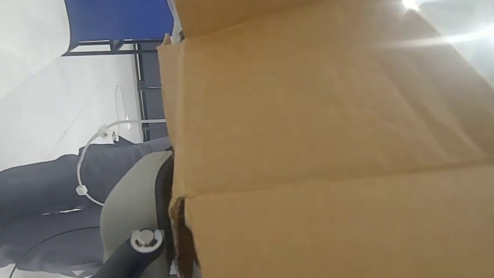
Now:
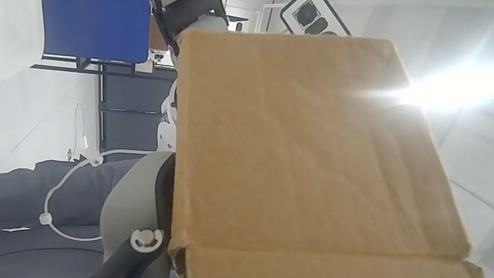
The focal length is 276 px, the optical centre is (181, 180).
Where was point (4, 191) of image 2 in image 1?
[54, 177]
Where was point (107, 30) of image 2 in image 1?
[130, 7]
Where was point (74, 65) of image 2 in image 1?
[108, 48]
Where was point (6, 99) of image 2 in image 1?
[49, 88]
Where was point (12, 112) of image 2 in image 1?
[56, 101]
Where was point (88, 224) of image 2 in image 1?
hidden
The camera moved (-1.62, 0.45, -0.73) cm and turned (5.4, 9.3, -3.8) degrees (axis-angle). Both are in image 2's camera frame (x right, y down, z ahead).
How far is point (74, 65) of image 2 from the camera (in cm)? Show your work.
Match in image 1: (108, 48)
Lens distortion: small
With the camera's turn undone = (108, 48) rotated by (-5.4, -9.3, 3.8) degrees = (70, 67)
Parallax in x = 70 - 74 = -4 px, too small to triangulate
Estimated depth: about 187.4 cm
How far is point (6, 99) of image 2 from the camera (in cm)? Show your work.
Match in image 1: (49, 88)
Lens distortion: small
With the camera's turn undone = (49, 88) rotated by (-5.4, -9.3, 3.8) degrees = (0, 98)
Parallax in x = 0 - 6 = -6 px, too small to triangulate
Estimated depth: about 166.5 cm
